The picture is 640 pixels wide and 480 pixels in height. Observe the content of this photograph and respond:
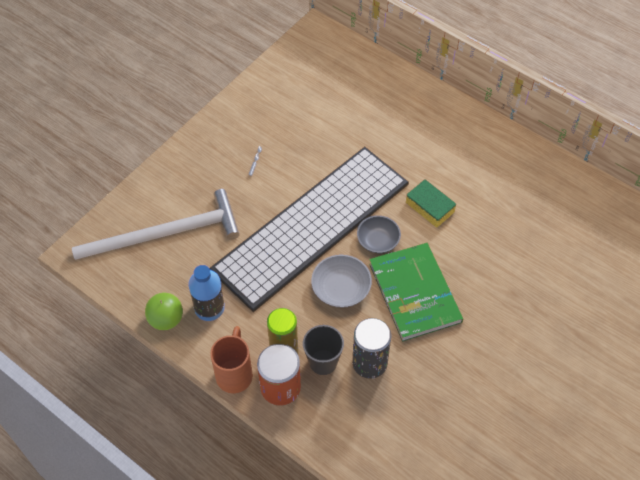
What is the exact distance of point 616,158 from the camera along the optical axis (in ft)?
6.405

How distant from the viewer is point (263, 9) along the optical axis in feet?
10.930

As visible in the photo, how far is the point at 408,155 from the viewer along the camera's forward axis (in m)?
2.028

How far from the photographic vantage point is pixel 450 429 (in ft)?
5.582

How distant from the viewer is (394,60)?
217.3cm

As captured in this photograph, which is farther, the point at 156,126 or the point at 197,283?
the point at 156,126

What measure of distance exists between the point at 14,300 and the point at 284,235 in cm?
115.8

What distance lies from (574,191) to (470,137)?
249 millimetres

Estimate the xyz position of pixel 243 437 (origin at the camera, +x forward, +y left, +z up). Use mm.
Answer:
(2497, 201, -518)

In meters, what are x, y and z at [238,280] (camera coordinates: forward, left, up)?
(1.848, 0.158, -0.079)

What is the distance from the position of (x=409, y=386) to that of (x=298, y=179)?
51.3 cm

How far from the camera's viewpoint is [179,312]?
5.832 ft

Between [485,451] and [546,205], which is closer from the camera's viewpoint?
[485,451]

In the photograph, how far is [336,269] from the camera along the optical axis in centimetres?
187.1

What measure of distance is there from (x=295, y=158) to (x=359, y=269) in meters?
0.312

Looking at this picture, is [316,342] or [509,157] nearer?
[316,342]

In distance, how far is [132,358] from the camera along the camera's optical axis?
261.9 cm
